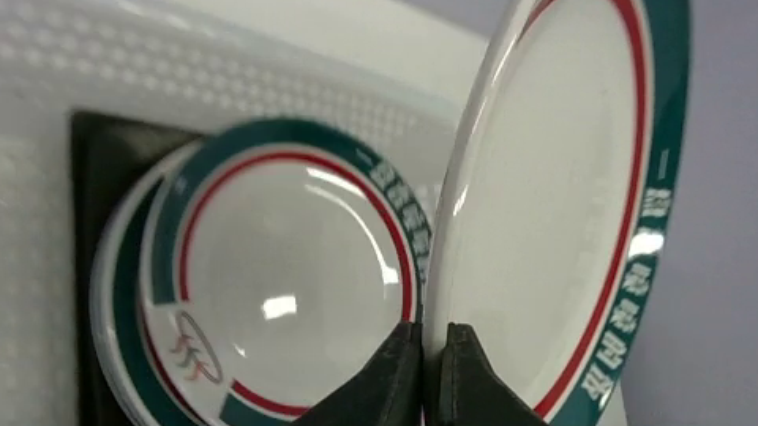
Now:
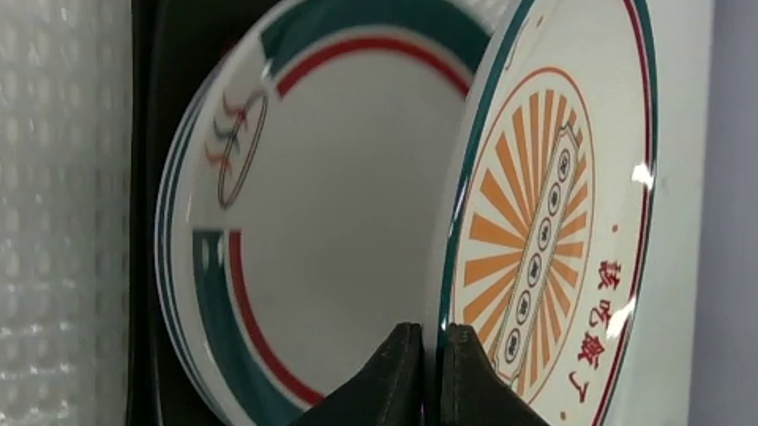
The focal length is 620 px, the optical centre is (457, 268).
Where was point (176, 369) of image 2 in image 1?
[113, 411]
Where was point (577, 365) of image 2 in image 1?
hidden
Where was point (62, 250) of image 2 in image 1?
[24, 337]
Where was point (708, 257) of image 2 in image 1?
hidden
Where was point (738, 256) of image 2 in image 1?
[645, 316]
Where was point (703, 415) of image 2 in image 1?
out of view
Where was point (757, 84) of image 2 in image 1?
hidden
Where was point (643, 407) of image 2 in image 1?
out of view
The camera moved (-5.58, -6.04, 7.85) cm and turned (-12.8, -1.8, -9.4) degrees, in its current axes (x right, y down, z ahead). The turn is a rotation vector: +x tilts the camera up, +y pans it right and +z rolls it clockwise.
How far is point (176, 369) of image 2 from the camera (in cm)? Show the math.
In image 1: (113, 411)
Lens distortion: small
Without the rotation = (113, 411) rotated by (12.8, 1.8, 9.4) degrees = (136, 215)
Disparity in y = 215 - 369 = -154 px
Pixels from centre = 215 - 268 = -53 px
Depth = (focal length · move down - pixels from centre · move ahead) / disparity = (620 · (-6.04) - (-53) · 7.85) / (-154) = (-3744.8 - (-416.05)) / (-154) = -3328.75 / (-154) = 21.6 cm
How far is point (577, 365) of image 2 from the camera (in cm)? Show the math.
In image 1: hidden, so can't triangulate
Depth by eye ≈ 24.4 cm
